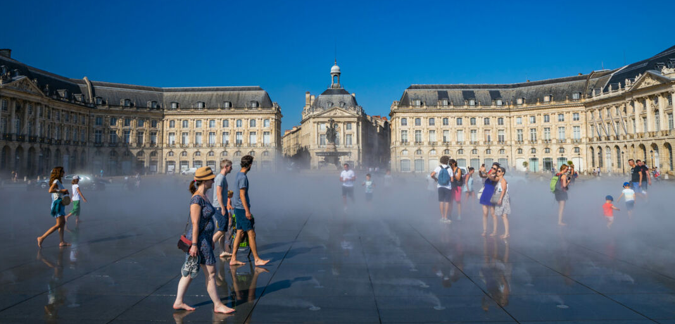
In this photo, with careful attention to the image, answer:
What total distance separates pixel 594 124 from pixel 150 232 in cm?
7328

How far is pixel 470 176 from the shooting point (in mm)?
16283

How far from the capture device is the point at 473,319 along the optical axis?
16.1ft

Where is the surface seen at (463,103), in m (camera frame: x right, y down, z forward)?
(24.42, -11.40, 78.38)

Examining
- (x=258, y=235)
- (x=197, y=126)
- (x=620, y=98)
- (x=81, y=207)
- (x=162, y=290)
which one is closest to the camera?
(x=162, y=290)

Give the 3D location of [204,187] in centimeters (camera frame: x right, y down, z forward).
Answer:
(-179, 34, 540)

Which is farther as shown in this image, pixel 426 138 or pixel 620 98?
pixel 426 138

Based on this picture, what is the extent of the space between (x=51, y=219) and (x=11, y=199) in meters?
12.8

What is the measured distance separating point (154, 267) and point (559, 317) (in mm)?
6549

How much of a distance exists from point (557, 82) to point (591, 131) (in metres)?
11.8

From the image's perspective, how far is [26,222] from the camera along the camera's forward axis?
43.5 ft

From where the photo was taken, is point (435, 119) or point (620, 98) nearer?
point (620, 98)

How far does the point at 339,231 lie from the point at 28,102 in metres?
63.1

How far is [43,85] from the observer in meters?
61.6

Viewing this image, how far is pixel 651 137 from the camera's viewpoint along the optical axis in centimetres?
5291

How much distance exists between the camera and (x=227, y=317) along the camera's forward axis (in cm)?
502

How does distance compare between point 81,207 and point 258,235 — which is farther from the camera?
point 81,207

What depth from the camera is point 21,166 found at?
55.0 metres

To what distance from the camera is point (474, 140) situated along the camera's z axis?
7782 cm

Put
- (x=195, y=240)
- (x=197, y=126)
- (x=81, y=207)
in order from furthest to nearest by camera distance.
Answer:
1. (x=197, y=126)
2. (x=81, y=207)
3. (x=195, y=240)

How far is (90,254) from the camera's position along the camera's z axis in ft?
27.8

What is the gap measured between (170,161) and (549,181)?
213 feet

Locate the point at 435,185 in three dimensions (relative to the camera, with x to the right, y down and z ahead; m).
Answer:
(4.21, 1.01, 17.26)
